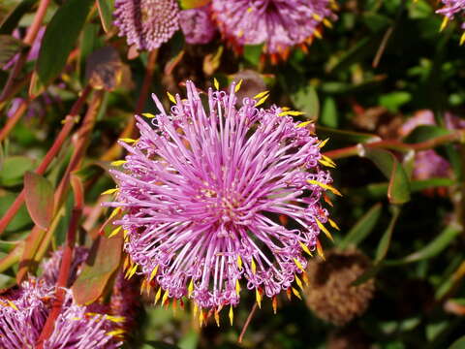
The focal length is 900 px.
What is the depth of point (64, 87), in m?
0.328
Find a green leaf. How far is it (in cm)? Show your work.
Position in the image: (98, 269)
Edges: (78, 303), (116, 236)
Apparent size = sqrt((116 - 78)^2 + (303 - 236)^2) = 77 px
Actual size: about 2.1 cm
Distance from the camera = focal length * actual size / apparent size = 900 * 2.1 / 77 = 24.5 cm
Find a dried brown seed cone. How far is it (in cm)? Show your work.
Position in the image: (338, 286)
Edges: (330, 322), (347, 250)
Apparent size = sqrt((347 - 330)^2 + (322 - 250)^2) = 74 px
Actual size: about 2.4 cm
Distance from the camera = focal length * actual size / apparent size = 900 * 2.4 / 74 = 29.2 cm
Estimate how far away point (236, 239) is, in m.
0.230
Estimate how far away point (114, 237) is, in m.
0.239
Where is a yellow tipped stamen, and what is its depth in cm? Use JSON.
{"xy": [325, 186], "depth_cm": 22.4}
